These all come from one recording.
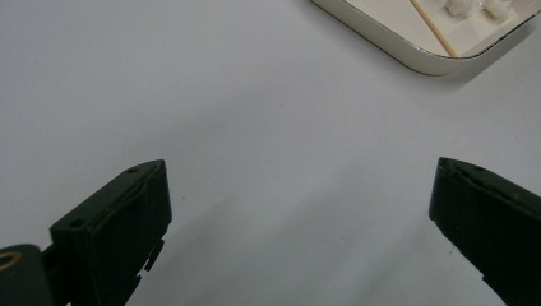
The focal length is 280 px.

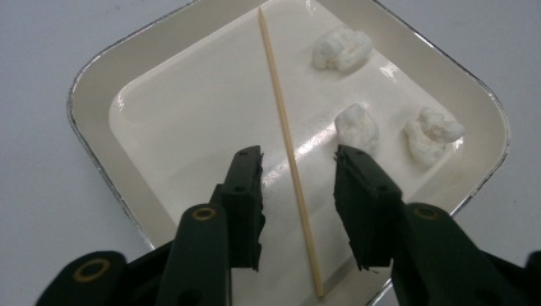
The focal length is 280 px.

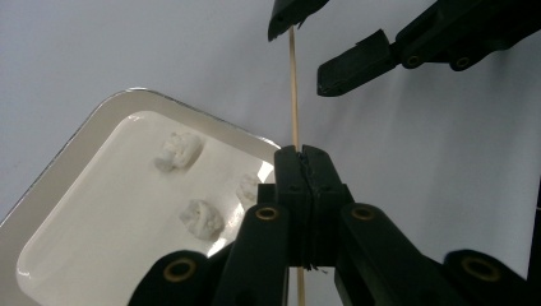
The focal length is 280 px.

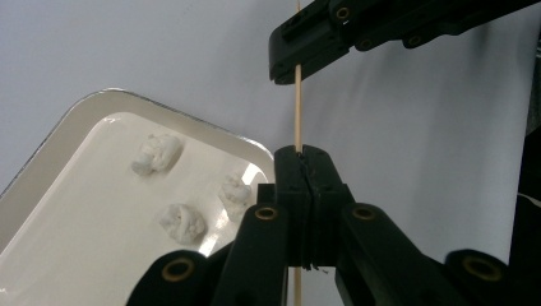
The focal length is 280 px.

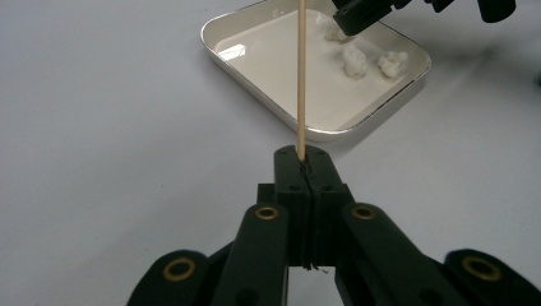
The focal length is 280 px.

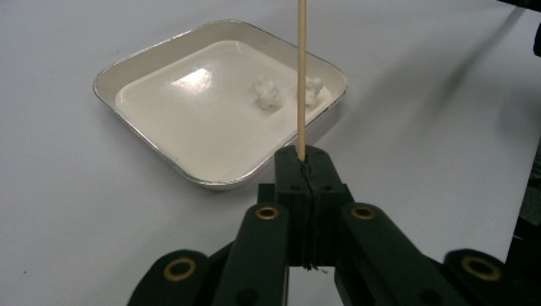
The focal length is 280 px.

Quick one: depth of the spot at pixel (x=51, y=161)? 17.6 cm
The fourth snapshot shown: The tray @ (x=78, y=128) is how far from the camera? 18.4 cm
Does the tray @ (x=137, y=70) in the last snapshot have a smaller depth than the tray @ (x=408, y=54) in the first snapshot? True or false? false
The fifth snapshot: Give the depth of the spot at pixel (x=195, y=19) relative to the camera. 26.1 cm
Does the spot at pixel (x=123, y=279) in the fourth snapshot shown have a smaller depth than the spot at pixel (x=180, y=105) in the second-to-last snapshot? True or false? true
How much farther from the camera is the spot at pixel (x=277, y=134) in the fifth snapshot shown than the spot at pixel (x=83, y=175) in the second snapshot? 6.5 cm
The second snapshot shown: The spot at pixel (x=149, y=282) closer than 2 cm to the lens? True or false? false
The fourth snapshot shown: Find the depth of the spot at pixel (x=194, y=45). 21.8 cm
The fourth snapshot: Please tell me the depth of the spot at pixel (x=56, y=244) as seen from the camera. 16.7 cm
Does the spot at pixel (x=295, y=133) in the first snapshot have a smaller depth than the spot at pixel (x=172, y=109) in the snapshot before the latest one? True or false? true
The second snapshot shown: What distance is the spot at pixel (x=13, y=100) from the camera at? 13.8 cm
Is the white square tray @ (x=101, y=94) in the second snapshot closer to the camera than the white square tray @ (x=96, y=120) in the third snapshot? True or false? true
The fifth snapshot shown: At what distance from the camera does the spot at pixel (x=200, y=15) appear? 26.6 cm
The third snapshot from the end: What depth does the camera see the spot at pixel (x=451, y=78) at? 19.8 cm
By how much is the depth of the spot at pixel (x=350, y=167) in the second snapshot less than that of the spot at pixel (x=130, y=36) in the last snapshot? 19.0 cm
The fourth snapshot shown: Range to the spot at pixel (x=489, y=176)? 17.3 cm
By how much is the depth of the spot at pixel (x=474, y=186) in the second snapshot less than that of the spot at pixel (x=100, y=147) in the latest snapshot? 7.9 cm
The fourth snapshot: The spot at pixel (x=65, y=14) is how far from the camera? 23.4 cm
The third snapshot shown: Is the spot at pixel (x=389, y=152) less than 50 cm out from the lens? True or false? true
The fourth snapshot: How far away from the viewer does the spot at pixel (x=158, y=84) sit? 20.6 cm
